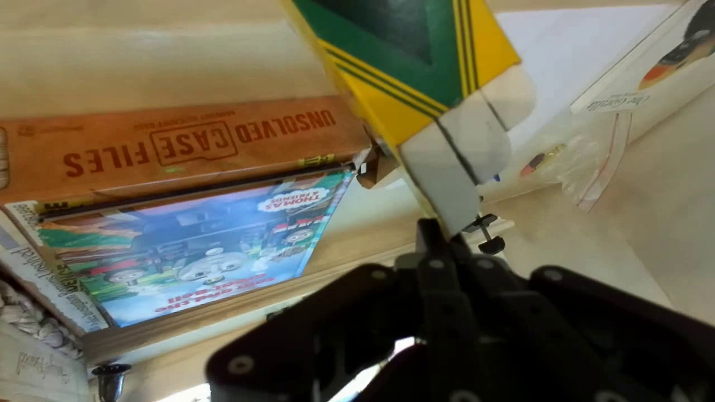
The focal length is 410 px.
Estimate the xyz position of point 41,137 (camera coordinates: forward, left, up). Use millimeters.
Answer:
(235, 183, 38)

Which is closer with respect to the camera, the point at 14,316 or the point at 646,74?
the point at 14,316

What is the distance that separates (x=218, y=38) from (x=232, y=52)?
0.046 ft

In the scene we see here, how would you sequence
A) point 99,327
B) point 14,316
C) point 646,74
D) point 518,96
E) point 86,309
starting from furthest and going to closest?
point 646,74, point 99,327, point 86,309, point 14,316, point 518,96

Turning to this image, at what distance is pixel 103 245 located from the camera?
10.93 inches

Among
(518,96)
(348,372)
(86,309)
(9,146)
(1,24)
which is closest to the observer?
(348,372)

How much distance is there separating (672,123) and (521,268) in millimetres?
366

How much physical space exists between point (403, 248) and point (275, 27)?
479 mm

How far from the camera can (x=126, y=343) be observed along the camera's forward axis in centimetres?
50.4

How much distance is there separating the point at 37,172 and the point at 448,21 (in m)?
0.231

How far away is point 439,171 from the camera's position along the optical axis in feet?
0.444

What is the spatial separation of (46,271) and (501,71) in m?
0.331

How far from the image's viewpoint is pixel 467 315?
0.312 ft

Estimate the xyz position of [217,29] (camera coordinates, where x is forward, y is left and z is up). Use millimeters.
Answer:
(236, 82, 100)

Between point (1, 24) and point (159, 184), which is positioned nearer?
point (1, 24)

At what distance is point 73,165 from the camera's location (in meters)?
0.234

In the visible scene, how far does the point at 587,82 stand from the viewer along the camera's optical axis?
485mm

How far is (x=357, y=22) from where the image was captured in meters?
0.123

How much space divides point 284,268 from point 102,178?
26.2cm

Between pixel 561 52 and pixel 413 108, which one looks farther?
pixel 561 52

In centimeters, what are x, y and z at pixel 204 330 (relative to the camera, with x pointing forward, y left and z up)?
(55.6, 21.1, -17.4)

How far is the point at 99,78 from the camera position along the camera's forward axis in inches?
9.18

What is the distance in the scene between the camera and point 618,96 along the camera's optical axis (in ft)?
1.811
